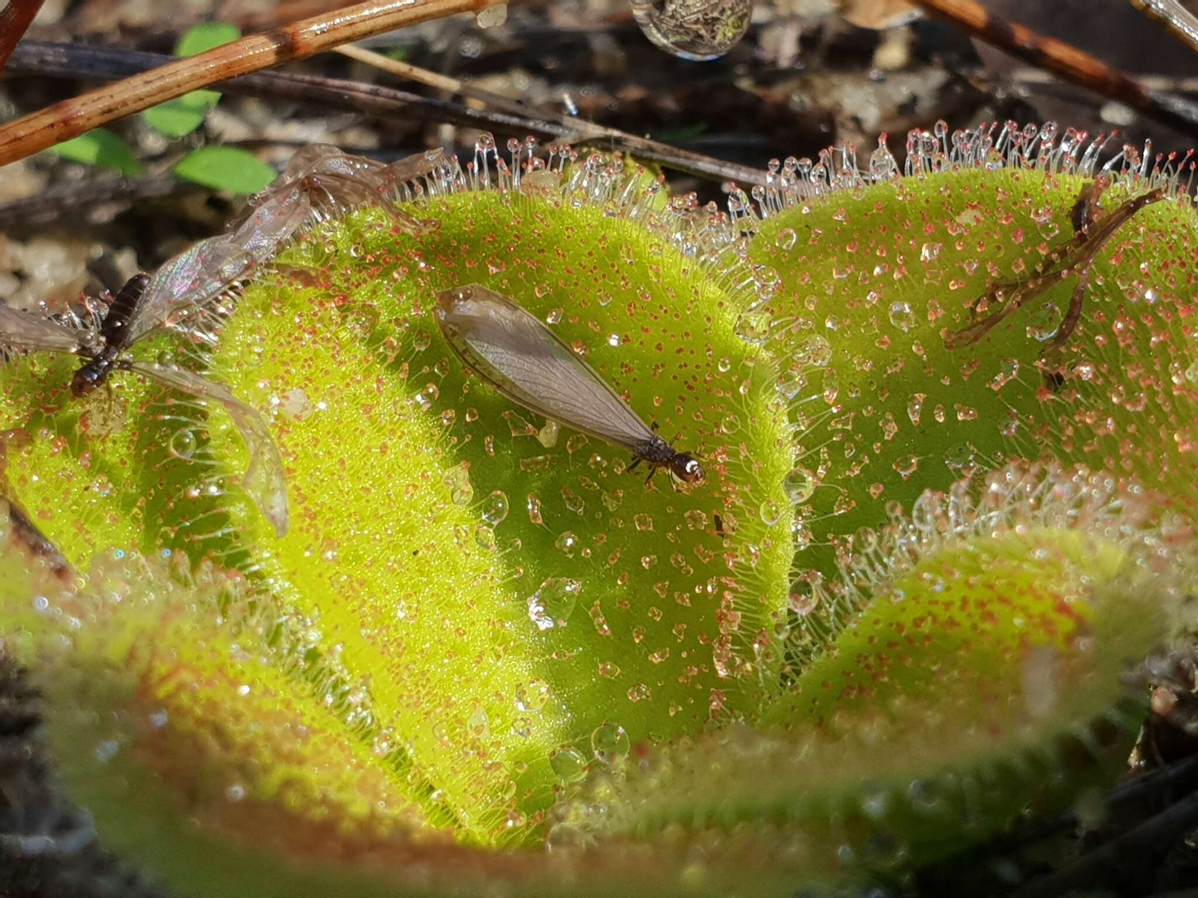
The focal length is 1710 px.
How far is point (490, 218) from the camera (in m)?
0.051
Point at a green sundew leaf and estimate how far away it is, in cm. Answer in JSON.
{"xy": [932, 697], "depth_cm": 4.5}
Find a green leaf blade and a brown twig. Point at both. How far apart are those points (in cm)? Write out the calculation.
Green leaf blade: at (226, 169), depth: about 6.7 cm
Brown twig: at (564, 123), depth: about 6.8 cm
Difference across the image: about 1.3 cm
Depth difference = 6.8 - 6.7 = 0.1 cm
Distance = sqrt(difference across the image^2 + depth difference^2) = sqrt(1.3^2 + 0.1^2) = 1.3 cm
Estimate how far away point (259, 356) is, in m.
0.051
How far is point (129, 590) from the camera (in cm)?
4.6
